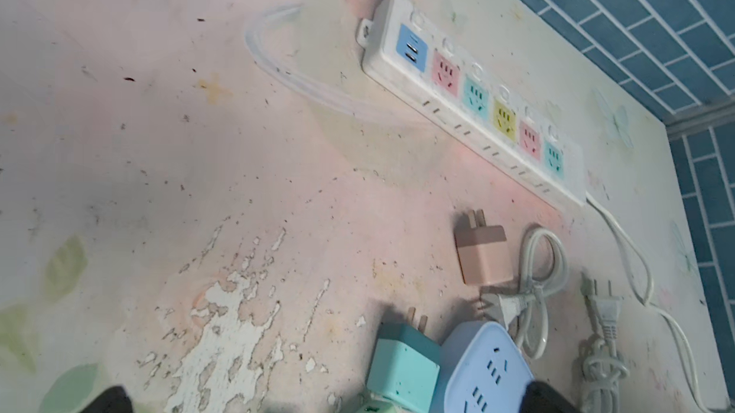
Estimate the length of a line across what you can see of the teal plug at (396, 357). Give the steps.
True size ≈ 4.6 cm
Edge pixels: (374, 352), (439, 367)
Apparent size = √((439 − 374)² + (367 − 352)²) = 67 px
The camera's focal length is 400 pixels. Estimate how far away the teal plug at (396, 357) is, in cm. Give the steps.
Distance from the camera = focal length × true size / apparent size = 400 × 4.6 / 67 = 27.5 cm
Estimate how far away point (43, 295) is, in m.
0.193
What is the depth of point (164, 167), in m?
0.241
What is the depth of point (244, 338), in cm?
23.8
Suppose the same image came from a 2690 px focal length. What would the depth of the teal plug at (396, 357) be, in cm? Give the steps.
Distance from the camera = focal length × true size / apparent size = 2690 × 4.6 / 67 = 184.7 cm
